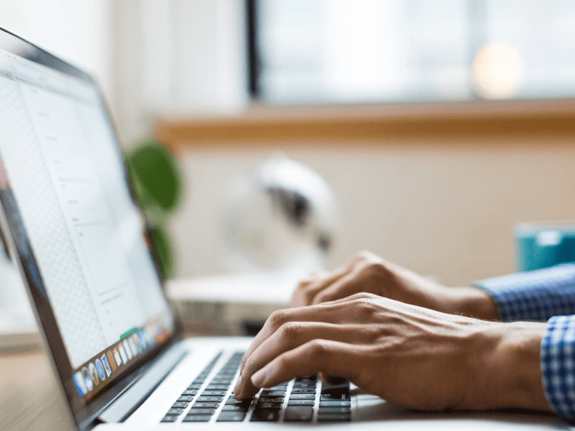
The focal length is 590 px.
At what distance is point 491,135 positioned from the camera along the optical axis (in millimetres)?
1344

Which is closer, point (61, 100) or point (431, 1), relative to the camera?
point (61, 100)

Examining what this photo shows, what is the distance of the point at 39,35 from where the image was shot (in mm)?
1145

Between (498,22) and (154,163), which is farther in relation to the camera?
(498,22)

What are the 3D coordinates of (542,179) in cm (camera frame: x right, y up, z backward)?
(58, 8, -133)

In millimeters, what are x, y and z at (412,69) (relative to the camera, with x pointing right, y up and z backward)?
(349, 406, -1640)

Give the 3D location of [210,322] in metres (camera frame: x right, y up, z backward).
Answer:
(-0.11, -0.15, -0.82)

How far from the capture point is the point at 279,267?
1045mm

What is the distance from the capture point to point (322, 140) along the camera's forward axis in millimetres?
1406

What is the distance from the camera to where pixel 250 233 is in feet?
3.46

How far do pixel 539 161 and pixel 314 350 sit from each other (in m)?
1.11

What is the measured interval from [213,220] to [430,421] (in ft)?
3.59

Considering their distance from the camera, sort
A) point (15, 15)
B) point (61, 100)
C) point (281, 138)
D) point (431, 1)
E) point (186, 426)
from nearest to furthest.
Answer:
point (186, 426) → point (61, 100) → point (15, 15) → point (281, 138) → point (431, 1)

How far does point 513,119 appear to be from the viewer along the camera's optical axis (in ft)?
4.36

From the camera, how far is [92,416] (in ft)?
1.22

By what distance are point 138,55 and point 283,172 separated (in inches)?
25.3

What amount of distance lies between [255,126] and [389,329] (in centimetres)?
104

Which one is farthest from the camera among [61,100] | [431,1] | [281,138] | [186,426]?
[431,1]

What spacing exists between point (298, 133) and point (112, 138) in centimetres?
79

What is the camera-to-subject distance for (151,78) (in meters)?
1.48

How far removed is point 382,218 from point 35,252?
1.08 meters

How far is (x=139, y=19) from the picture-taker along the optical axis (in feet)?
4.87
